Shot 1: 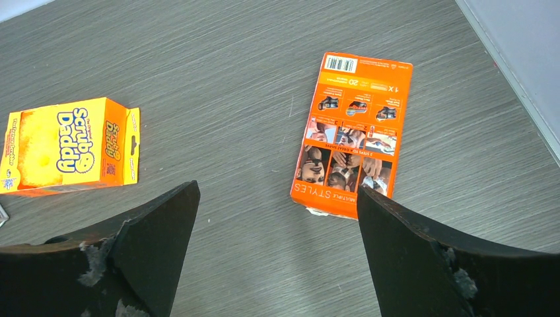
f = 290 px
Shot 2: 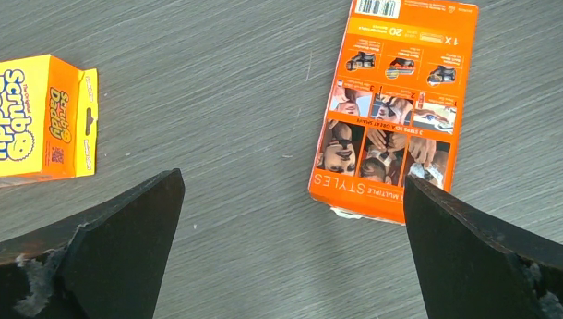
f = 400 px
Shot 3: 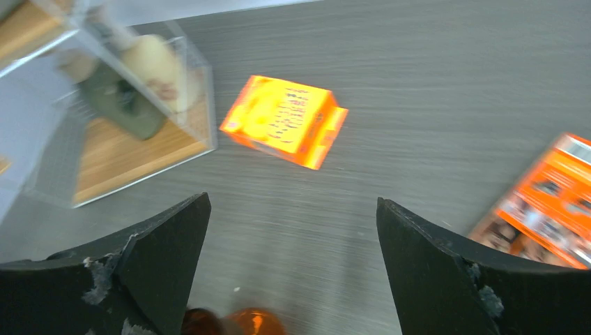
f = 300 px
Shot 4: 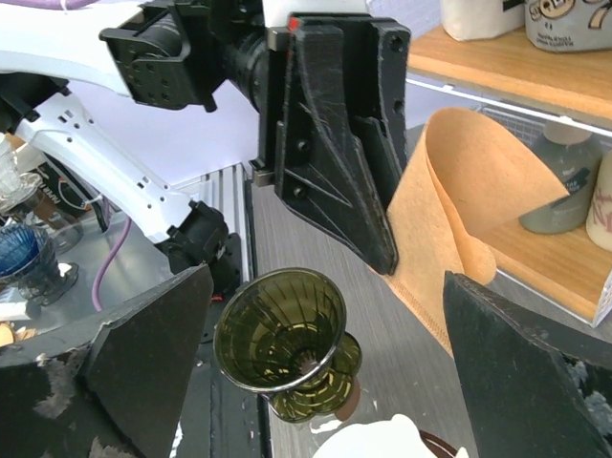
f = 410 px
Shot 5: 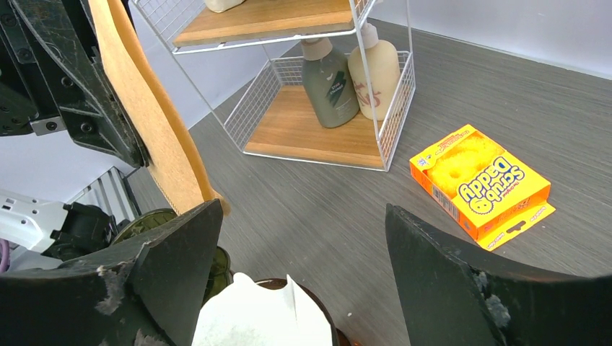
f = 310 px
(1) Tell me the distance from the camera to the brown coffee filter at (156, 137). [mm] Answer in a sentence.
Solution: The estimated depth of the brown coffee filter at (156, 137) from the camera is 153 millimeters.
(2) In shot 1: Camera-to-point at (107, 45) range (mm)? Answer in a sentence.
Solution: The scene depth at the point at (107, 45) is 411 millimeters.
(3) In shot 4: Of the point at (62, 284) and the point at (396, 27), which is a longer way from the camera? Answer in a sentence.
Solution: Between the point at (62, 284) and the point at (396, 27), the more distant from the lens is the point at (62, 284).
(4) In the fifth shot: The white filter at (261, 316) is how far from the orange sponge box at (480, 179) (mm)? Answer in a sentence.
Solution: The vector from the orange sponge box at (480, 179) to the white filter at (261, 316) has a length of 325 millimeters.
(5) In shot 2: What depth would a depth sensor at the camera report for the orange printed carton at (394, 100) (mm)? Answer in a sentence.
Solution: The camera is separated from the orange printed carton at (394, 100) by 302 millimeters.
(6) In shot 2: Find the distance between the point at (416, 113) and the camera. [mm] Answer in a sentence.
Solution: Along the camera's viewing axis, the point at (416, 113) is 298 millimeters out.
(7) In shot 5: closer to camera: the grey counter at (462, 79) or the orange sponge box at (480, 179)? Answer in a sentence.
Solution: From the camera's viewpoint, the closer of the grey counter at (462, 79) and the orange sponge box at (480, 179) is the orange sponge box.
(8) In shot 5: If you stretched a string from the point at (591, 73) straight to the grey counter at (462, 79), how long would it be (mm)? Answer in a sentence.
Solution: Taking depth into account, the point at (591, 73) and the grey counter at (462, 79) are 181 millimeters apart.
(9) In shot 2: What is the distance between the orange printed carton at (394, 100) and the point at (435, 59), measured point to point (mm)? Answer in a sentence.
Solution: In the real scene, the orange printed carton at (394, 100) and the point at (435, 59) are separated by 46 millimeters, point to point.
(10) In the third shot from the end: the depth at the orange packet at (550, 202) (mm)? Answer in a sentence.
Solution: The orange packet at (550, 202) appears at a camera distance of 287 millimeters.
